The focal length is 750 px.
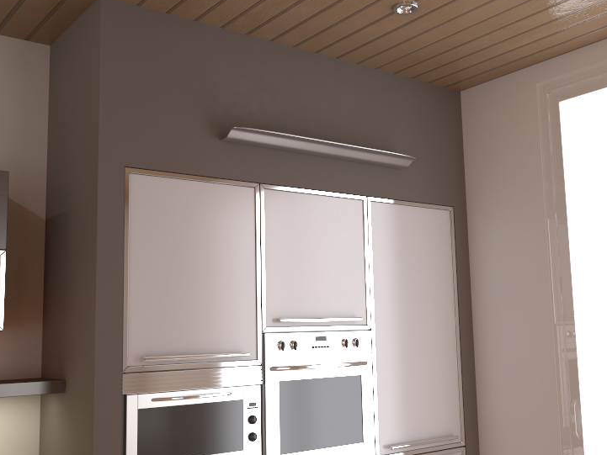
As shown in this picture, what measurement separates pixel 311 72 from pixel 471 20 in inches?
30.1

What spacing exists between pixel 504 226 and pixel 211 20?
1.75 m

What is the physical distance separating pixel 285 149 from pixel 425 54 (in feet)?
2.76

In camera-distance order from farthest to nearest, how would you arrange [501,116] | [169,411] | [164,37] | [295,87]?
[501,116] → [295,87] → [164,37] → [169,411]

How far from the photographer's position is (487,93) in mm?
3892

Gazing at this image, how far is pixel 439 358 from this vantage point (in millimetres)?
3705

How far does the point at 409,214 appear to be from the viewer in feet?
12.2

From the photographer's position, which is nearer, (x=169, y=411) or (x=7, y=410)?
(x=169, y=411)

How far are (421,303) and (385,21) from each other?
1383mm

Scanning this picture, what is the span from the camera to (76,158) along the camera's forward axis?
9.86 feet

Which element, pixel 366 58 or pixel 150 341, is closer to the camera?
pixel 150 341

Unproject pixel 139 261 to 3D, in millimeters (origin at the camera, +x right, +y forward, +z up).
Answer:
(-615, 2856, -127)

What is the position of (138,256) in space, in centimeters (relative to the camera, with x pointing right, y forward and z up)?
(-62, 286, -11)

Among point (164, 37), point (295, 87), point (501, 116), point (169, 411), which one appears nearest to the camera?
point (169, 411)

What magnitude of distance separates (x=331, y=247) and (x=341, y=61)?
0.90 metres

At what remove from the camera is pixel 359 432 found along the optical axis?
11.0ft

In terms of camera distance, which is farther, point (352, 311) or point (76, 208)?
point (352, 311)

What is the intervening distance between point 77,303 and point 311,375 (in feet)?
3.32

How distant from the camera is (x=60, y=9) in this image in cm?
302

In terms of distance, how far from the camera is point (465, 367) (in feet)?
12.5

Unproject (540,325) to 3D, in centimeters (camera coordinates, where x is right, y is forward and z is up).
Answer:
(114, 352, -47)

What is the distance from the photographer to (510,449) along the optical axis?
142 inches

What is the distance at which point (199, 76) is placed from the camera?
10.2 feet
